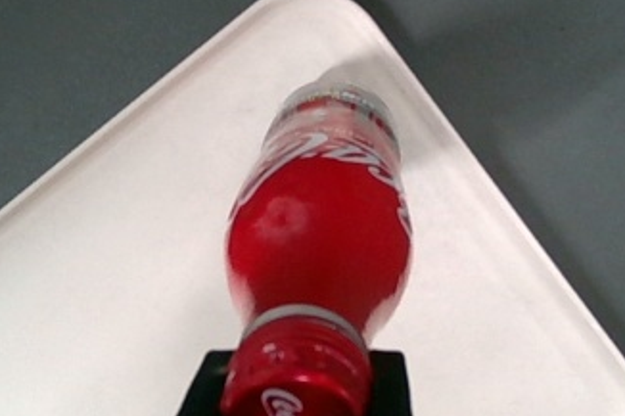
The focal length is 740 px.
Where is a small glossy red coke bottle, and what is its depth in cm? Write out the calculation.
Location: (315, 227)
Edge pixels: (231, 288), (401, 294)
Apparent size = sqrt((401 - 231)^2 + (294 - 288)^2) = 170 px
Actual size: about 3.9 cm
Distance from the camera = focal length * actual size / apparent size = 740 * 3.9 / 170 = 17.0 cm
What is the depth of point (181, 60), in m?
0.312
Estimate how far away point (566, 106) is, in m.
0.302
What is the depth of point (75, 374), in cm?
35.4
